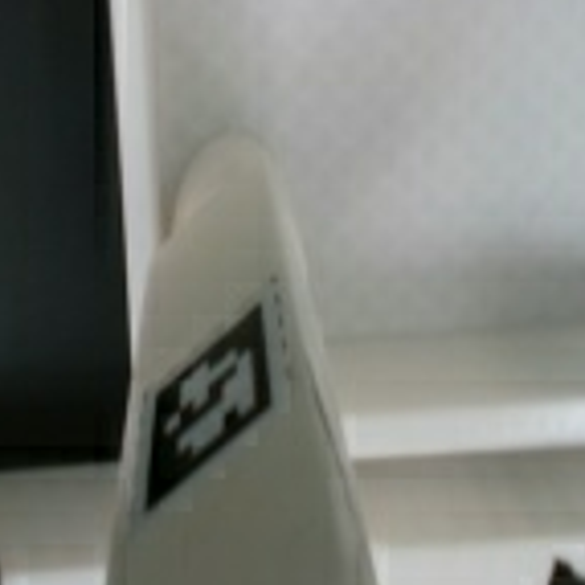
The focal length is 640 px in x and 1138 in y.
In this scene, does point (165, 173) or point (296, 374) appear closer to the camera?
point (296, 374)

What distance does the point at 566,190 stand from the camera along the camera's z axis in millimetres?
186

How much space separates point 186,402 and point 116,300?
8.6 cm

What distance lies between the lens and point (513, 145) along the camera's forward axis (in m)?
0.18

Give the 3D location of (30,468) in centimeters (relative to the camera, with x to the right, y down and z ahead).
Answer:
(-7.7, 2.9, 18.5)

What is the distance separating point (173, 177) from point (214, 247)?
0.149 feet

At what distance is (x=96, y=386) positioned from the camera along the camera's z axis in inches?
7.19

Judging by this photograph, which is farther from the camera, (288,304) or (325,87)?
(325,87)

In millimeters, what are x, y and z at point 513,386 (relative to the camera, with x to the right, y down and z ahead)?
(58, 14, 177)

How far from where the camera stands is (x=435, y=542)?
17.8cm

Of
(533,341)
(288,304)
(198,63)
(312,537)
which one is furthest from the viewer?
(533,341)

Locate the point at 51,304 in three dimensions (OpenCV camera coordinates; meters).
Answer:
(-0.068, 0.002, 0.176)

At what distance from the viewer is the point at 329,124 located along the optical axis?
17.3 centimetres

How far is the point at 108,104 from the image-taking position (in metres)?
0.17

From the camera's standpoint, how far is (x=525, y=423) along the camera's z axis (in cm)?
17.0

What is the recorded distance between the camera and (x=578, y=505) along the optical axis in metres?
0.19

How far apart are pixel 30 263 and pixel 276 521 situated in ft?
0.40

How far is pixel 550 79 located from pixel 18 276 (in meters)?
0.15

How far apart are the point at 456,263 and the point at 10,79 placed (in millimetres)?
124

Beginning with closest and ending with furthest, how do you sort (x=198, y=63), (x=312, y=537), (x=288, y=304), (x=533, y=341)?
(x=312, y=537) < (x=288, y=304) < (x=198, y=63) < (x=533, y=341)

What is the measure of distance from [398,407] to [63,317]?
0.09 m

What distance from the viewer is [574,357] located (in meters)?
0.19

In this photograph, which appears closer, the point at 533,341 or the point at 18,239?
the point at 18,239
